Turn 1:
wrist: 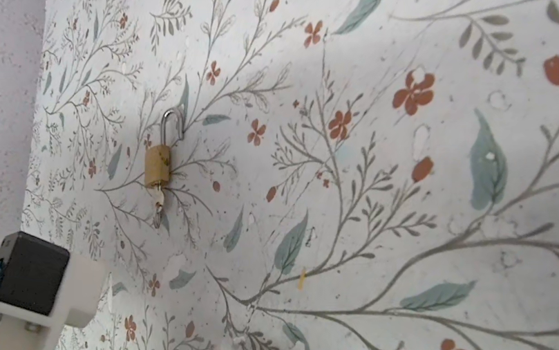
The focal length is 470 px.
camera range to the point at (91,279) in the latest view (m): 0.212
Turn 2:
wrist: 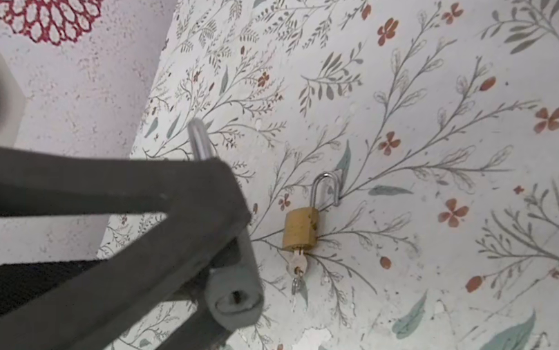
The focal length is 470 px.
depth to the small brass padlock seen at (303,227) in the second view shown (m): 0.300
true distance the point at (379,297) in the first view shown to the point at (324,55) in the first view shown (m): 0.109
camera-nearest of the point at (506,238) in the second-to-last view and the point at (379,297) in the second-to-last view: point at (506,238) in the second-to-last view
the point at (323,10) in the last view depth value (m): 0.390
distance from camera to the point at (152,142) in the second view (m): 0.564
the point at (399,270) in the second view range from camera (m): 0.249
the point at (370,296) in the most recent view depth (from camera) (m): 0.255
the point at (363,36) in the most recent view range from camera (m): 0.342
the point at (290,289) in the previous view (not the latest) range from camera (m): 0.221
